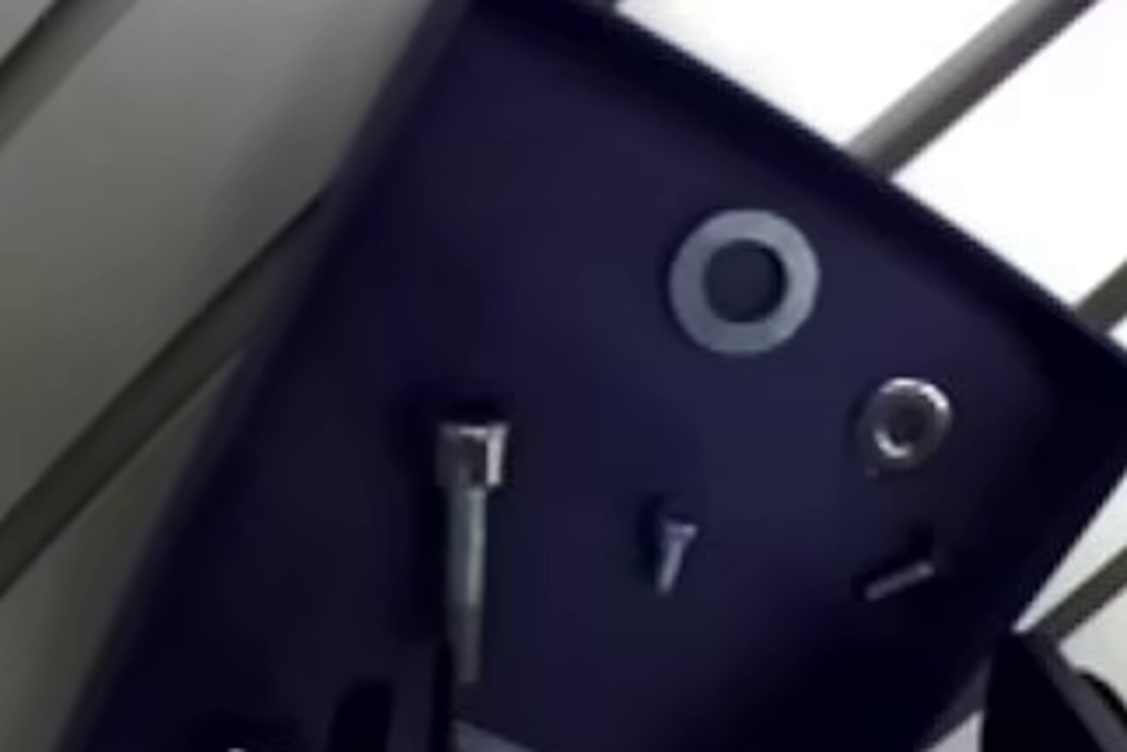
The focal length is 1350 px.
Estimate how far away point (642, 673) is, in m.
0.235
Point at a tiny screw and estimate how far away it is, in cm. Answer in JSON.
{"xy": [670, 529], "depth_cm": 21.5}
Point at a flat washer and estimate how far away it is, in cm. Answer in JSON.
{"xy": [743, 285], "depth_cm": 20.3}
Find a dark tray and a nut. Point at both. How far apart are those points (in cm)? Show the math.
Dark tray: pixel (414, 292), depth ≈ 19.9 cm
Nut: pixel (904, 417), depth ≈ 21.6 cm
Difference across the image ≈ 8.2 cm
Depth difference = 21.6 - 19.9 = 1.7 cm
Distance = sqrt(difference across the image^2 + depth difference^2) = sqrt(8.2^2 + 1.7^2) = 8.4 cm
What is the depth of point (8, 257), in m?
0.197
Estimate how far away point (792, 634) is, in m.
0.233
